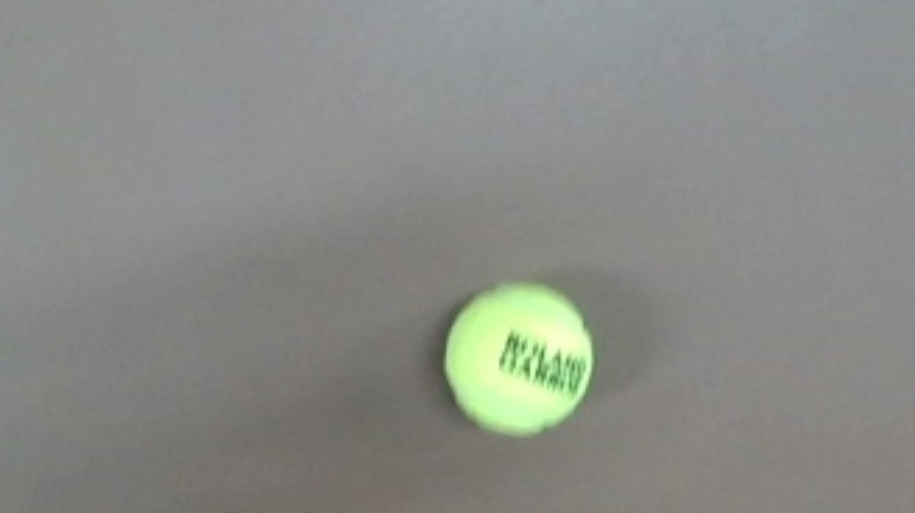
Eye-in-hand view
With the gripper opened to 2 in, will the yellow-green tennis ball at 517,344 fit between the fingers?
(a) No
(b) Yes
(a) No
From where this photo was taken, how far away is the yellow-green tennis ball at 517,344?
(a) 34 in
(b) 11 in
(c) 19 in
(d) 61 in
(c) 19 in
